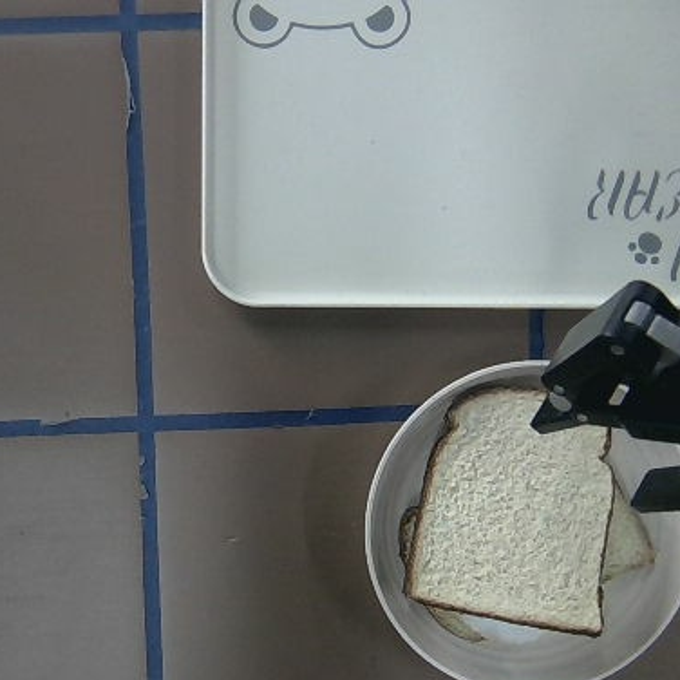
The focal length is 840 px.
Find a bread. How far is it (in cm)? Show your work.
Position in the image: (512, 519)
Endpoints: (500, 618), (538, 392)
Apparent span = sqrt((538 - 500)^2 + (618 - 392)^2) = 229 px
Real span: about 13.2 cm
Depth = focal length * real span / apparent span = 840 * 13.2 / 229 = 48.4 cm
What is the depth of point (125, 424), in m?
0.509
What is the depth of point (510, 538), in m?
0.479
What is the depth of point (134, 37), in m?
0.495
